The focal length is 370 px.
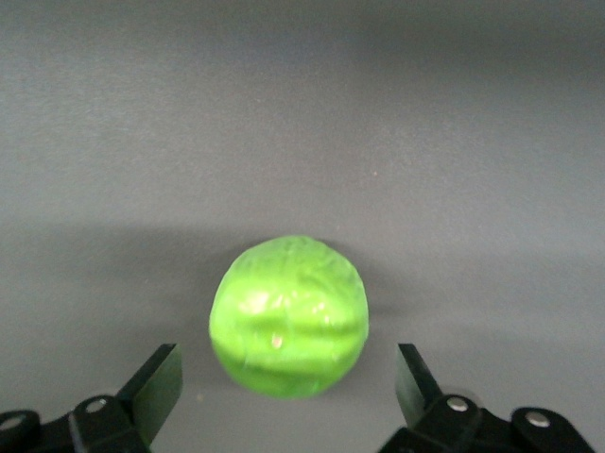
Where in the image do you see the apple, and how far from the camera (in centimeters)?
(288, 316), 14.3 centimeters

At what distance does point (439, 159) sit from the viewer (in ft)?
0.667

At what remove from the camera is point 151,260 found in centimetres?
21.0

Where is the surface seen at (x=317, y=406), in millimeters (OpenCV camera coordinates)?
(7, 107, 218)

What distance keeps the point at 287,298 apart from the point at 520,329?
153 mm

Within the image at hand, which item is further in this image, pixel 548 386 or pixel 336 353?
pixel 548 386

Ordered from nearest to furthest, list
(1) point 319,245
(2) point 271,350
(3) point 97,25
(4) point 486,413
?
1. (4) point 486,413
2. (2) point 271,350
3. (1) point 319,245
4. (3) point 97,25

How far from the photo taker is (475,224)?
0.678 ft

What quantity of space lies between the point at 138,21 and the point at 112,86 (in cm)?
3.8

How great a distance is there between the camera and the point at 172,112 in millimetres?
202

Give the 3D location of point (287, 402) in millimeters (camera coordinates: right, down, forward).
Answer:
(-10, 105, 218)

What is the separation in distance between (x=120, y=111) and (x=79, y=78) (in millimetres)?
29

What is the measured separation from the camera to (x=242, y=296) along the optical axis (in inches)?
5.93

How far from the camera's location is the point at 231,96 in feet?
0.659

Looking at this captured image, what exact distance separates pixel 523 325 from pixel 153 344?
218 millimetres

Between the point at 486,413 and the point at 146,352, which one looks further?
the point at 146,352

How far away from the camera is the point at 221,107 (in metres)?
0.202

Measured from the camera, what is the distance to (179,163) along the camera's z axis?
0.205 meters
